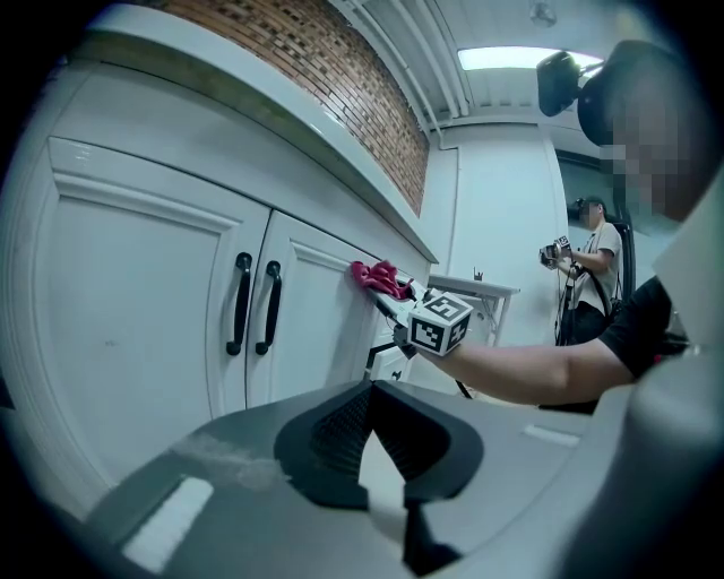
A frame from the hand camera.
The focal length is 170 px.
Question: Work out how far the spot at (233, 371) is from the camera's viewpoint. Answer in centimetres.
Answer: 17 centimetres.

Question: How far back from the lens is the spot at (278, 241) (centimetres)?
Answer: 20 centimetres.

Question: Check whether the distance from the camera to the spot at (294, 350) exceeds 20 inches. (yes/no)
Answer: No.

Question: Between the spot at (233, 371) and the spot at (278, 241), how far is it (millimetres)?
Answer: 178 millimetres.

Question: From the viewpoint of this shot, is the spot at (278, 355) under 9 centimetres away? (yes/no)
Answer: No.

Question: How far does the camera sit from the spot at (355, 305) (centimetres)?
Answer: 35 centimetres.

